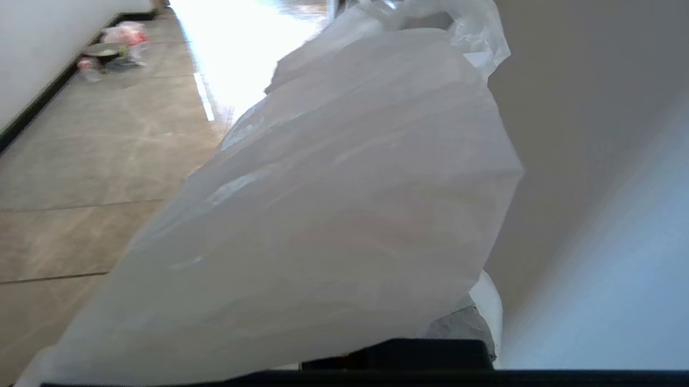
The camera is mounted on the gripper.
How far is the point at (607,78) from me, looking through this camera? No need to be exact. ~26 cm
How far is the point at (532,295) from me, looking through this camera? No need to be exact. ~38 cm
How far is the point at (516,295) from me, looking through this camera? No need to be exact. ~41 cm
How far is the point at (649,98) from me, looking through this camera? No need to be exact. ~23 cm
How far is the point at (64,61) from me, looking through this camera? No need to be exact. ~157 cm
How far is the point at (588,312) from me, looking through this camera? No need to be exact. ~30 cm
